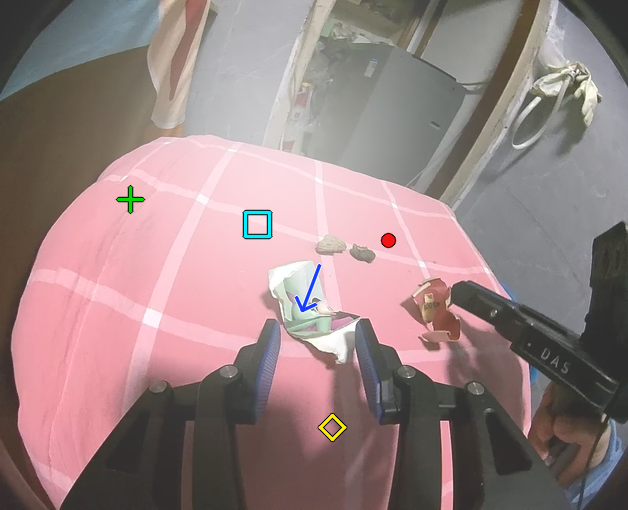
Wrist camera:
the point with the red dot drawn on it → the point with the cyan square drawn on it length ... 13.4 cm
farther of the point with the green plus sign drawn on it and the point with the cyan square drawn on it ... the point with the cyan square drawn on it
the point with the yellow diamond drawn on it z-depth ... 10.0 cm
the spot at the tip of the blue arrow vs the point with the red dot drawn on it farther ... the point with the red dot drawn on it
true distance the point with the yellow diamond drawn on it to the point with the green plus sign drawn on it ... 19.1 cm
